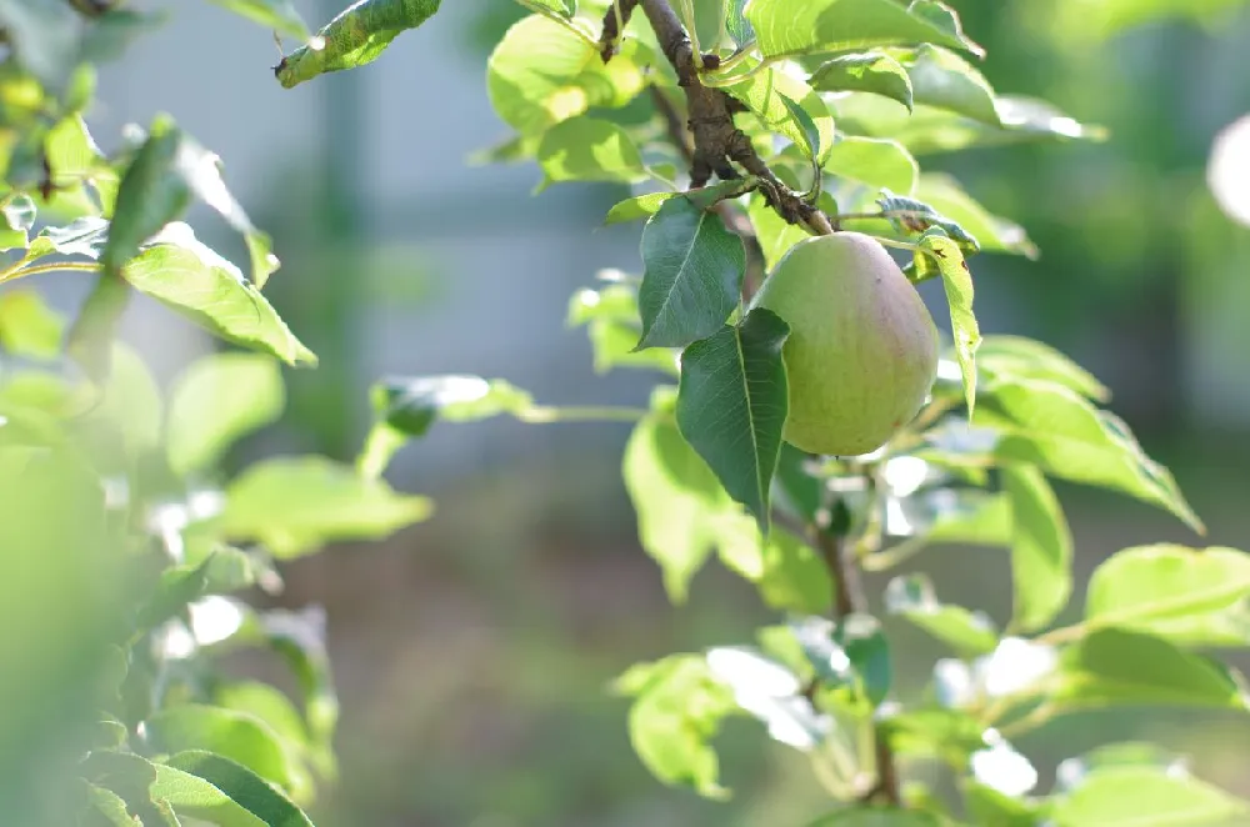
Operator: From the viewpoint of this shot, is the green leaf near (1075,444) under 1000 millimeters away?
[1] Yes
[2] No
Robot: 1
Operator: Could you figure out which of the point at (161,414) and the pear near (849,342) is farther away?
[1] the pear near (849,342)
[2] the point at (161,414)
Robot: 2
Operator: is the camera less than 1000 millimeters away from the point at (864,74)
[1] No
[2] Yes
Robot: 2
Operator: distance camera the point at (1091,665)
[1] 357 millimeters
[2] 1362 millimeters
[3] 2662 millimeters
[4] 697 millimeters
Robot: 4
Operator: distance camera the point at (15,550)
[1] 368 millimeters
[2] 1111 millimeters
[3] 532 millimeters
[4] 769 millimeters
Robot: 1
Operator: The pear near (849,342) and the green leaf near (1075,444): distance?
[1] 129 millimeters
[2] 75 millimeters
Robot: 1
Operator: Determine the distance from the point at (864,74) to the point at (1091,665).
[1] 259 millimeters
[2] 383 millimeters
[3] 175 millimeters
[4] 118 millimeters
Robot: 1
